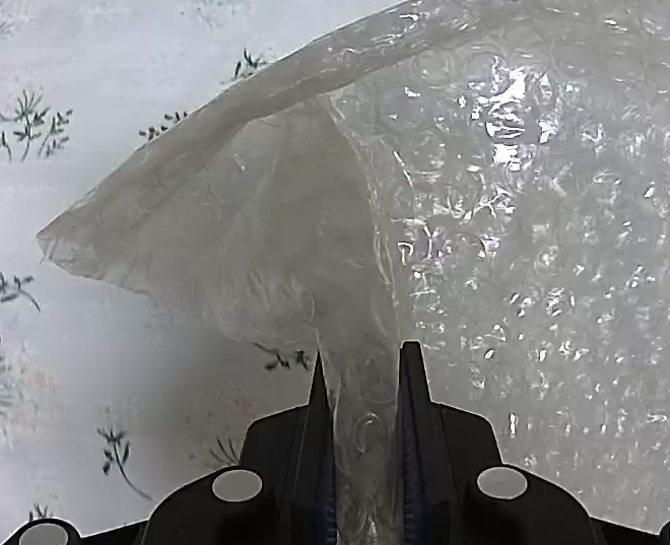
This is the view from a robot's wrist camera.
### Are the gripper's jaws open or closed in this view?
The gripper's jaws are open, with a gap between them.

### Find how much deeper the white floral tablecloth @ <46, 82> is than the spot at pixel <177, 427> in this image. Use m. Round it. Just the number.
0.04

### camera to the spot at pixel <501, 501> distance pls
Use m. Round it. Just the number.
0.07

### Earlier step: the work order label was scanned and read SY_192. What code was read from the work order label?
SY_192

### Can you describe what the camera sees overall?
A large piece of clear bubble wrap covers the right side of the view, with a folded flap stretching out to the left. Part of it lies between two black gripper jaws at the bottom. Underneath is a white surface printed with small dark green plant sprigs.

